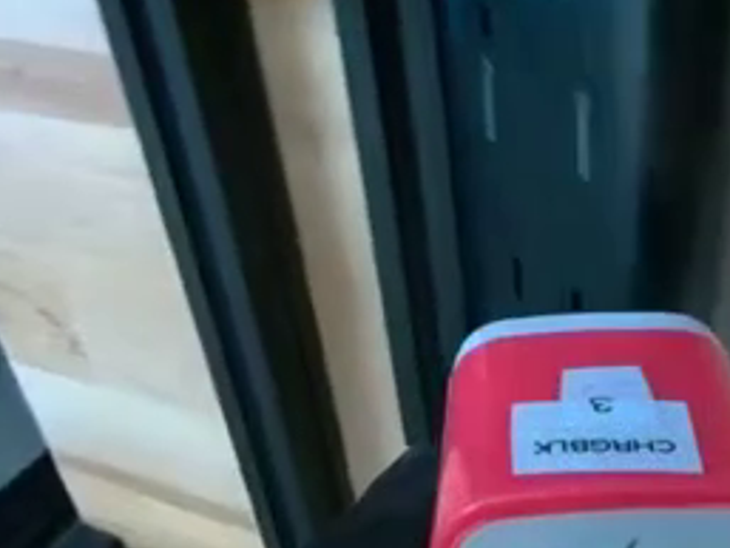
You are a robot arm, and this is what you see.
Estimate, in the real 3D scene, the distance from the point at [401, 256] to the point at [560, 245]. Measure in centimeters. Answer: 5.9 cm.
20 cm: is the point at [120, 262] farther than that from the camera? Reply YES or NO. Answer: YES.
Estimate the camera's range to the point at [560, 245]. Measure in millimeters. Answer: 126 mm.
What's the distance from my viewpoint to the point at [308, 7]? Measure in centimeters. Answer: 18.8 cm.
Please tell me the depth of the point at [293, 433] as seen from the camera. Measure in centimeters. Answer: 24.0 cm.
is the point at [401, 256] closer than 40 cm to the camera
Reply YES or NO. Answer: YES.
